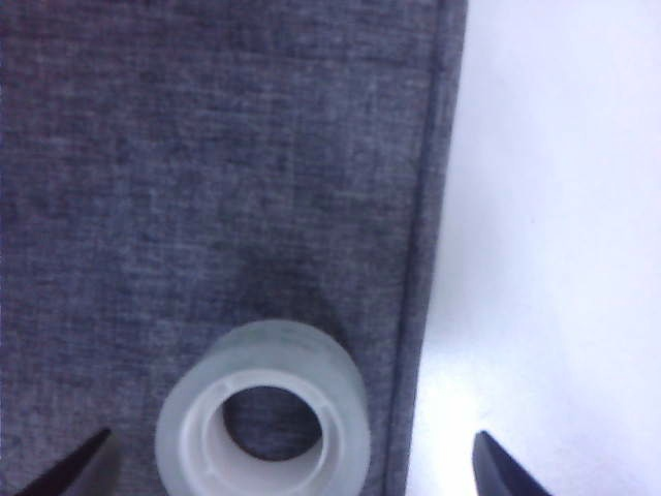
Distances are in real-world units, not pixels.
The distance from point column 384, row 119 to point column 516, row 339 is 7 centimetres.
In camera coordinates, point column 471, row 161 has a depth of 12 centimetres.
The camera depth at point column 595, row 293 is 13 centimetres.
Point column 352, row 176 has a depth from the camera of 11 centimetres.
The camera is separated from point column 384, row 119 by 11 centimetres.
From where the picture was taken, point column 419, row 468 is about 14 centimetres away.
